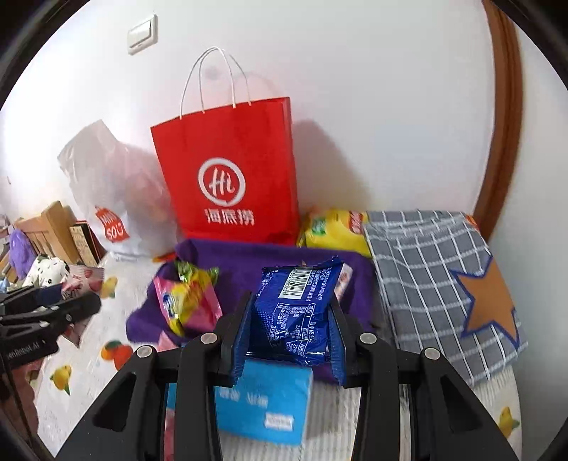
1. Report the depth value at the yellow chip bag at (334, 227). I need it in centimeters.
About 39.8 centimeters from the camera.
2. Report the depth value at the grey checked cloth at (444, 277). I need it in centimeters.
About 30.1 centimeters from the camera.
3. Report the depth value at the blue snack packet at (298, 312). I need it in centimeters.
About 9.6 centimeters from the camera.
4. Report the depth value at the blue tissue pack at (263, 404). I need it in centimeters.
About 16.3 centimeters from the camera.
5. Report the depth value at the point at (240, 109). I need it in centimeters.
About 24.7 centimeters from the camera.
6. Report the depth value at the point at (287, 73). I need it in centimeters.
About 30.9 centimeters from the camera.
